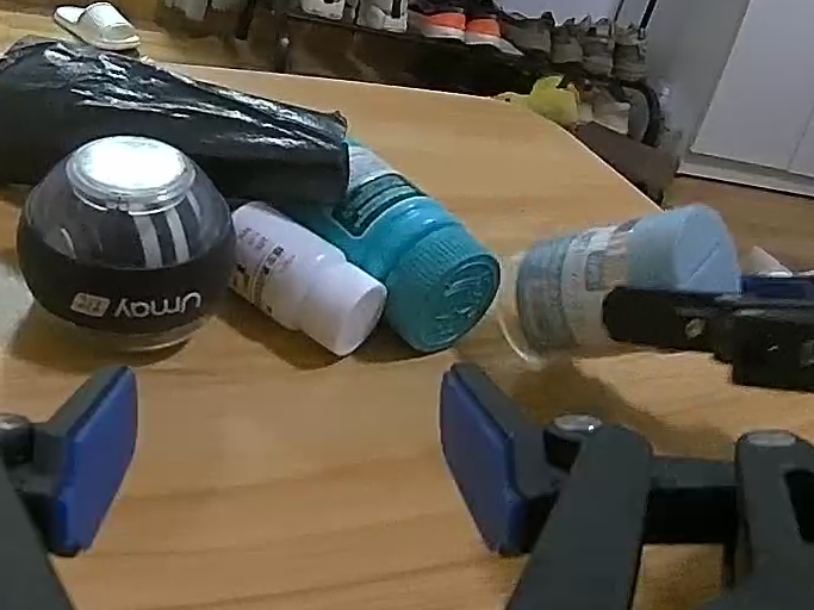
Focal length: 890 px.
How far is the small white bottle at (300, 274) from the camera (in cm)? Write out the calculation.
Real span ≈ 3.3 cm
Edges: (273, 321), (322, 239)
Apparent span = sqrt((322 - 273)^2 + (321 - 239)^2) = 96 px
Depth = focal length * real span / apparent span = 890 * 3.3 / 96 = 30.6 cm
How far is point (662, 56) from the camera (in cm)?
220.1
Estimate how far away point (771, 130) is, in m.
2.104
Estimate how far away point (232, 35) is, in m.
2.168
